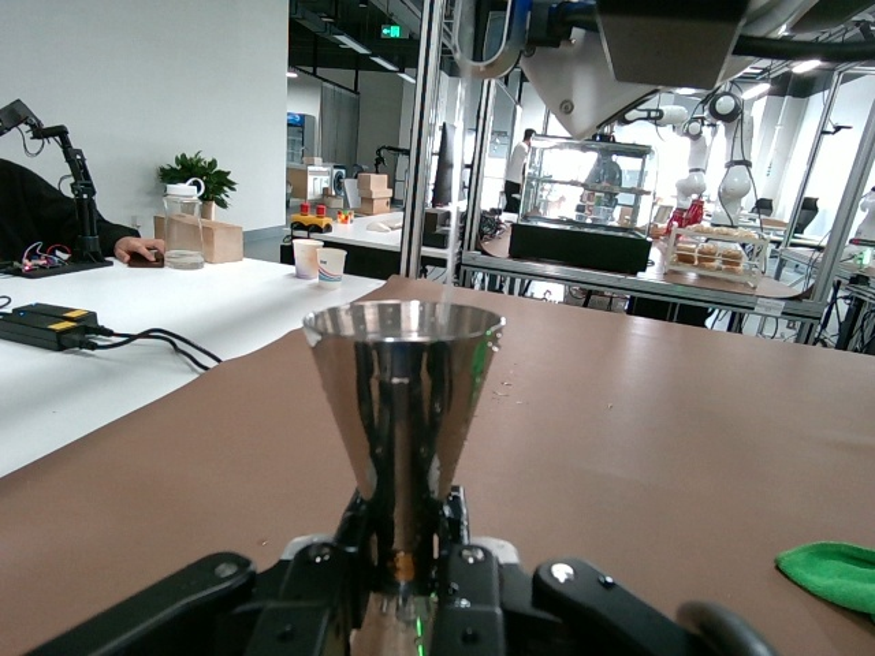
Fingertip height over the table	178 millimeters
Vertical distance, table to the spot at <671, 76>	332 millimeters
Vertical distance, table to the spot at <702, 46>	339 millimeters
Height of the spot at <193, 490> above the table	0 millimeters
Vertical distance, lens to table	287 millimeters
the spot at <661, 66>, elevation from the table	334 millimeters
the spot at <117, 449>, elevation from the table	0 millimeters
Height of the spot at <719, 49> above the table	338 millimeters
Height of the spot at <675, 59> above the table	336 millimeters
